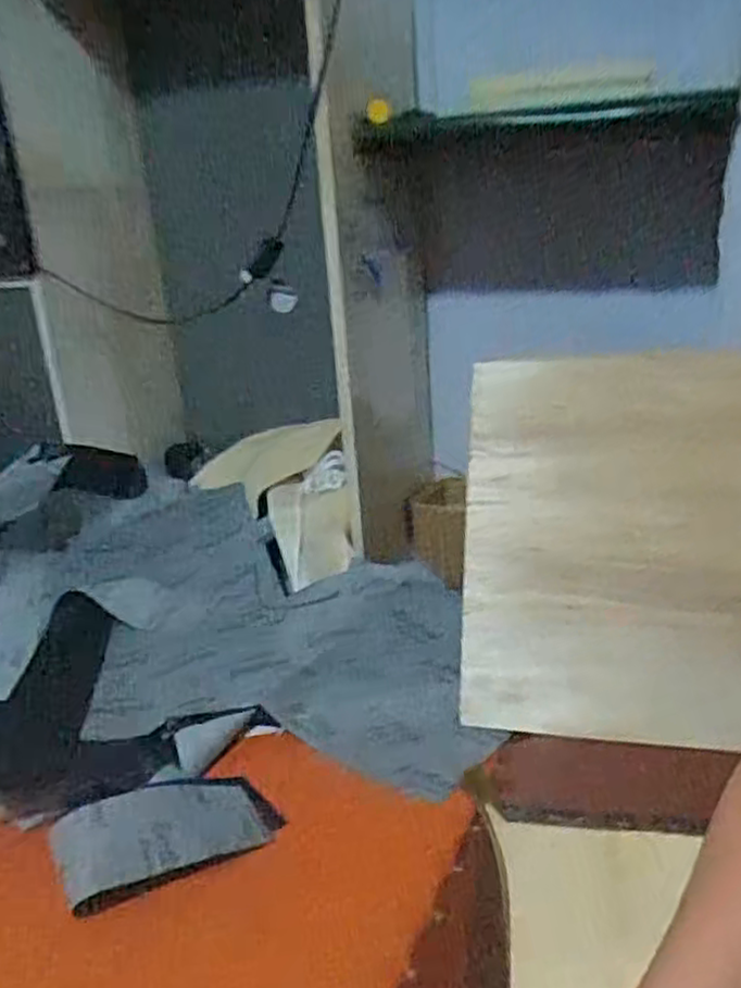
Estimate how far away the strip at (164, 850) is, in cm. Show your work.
Endpoints: (61, 886), (272, 804)
True size ≈ 21.0 cm
Apparent size = √((272 − 61)² + (886 − 804)²) = 226 px
Focal length ≈ 780 px
Distance from the camera = focal length × true size ÷ apparent size = 780 × 21.0 ÷ 226 = 72.5 cm
